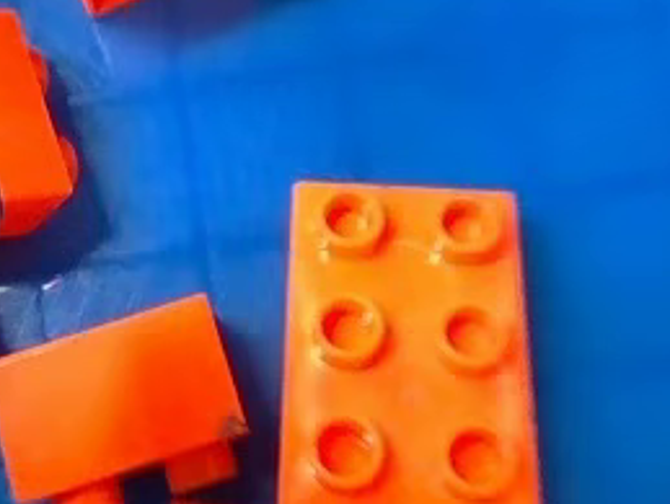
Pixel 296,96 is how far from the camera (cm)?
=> About 15.0 cm.
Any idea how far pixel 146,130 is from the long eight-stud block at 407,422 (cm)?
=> About 5.7 cm.
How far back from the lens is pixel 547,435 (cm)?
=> About 13.8 cm.
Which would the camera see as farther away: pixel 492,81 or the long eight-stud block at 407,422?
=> Pixel 492,81.
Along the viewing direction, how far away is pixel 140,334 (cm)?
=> About 12.8 cm.
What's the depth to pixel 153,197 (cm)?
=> About 14.5 cm.
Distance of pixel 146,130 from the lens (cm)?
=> About 14.8 cm.
